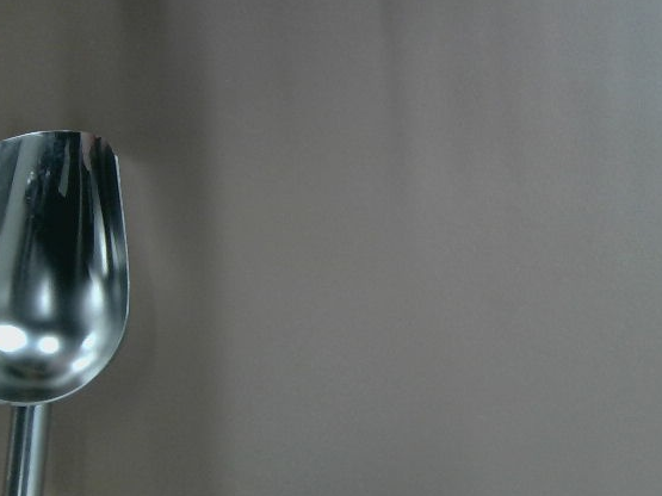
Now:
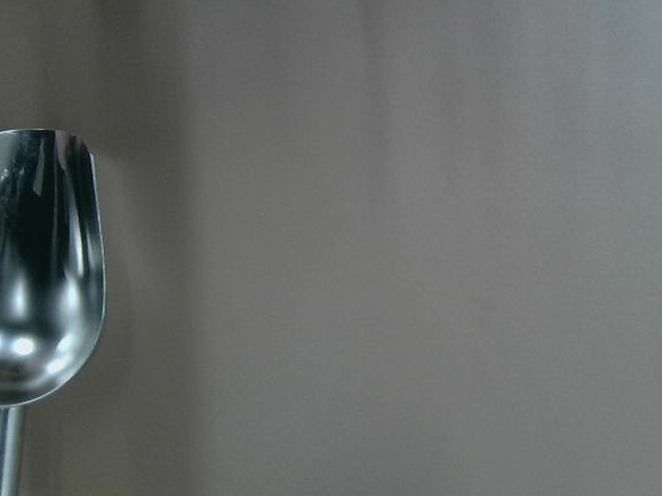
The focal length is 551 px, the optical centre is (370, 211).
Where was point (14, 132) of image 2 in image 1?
[40, 134]
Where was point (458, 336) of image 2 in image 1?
[478, 338]
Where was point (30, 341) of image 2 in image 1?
[55, 339]
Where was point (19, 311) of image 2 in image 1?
[44, 310]
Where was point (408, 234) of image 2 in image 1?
[428, 235]
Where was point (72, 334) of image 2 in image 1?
[96, 332]
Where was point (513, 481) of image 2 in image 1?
[533, 484]
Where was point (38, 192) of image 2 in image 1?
[64, 193]
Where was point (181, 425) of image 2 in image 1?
[202, 424]
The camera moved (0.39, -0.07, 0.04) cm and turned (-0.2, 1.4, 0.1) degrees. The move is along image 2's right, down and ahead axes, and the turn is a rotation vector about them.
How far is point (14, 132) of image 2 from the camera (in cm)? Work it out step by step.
Match in image 1: (40, 134)
Lens distortion: small
Corrected for the turn = (40, 134) rotated by (0.2, -1.4, -0.1) degrees = (21, 131)
Parallax in x = 21 - 14 = 7 px, too small to triangulate
Estimated depth ≈ 30.4 cm
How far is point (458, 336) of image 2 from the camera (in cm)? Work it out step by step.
Match in image 1: (478, 338)
Lens distortion: small
Corrected for the turn = (478, 338) rotated by (0.2, -1.4, -0.1) degrees = (464, 335)
Parallax in x = 464 - 458 = 6 px, too small to triangulate
Estimated depth ≈ 34.8 cm
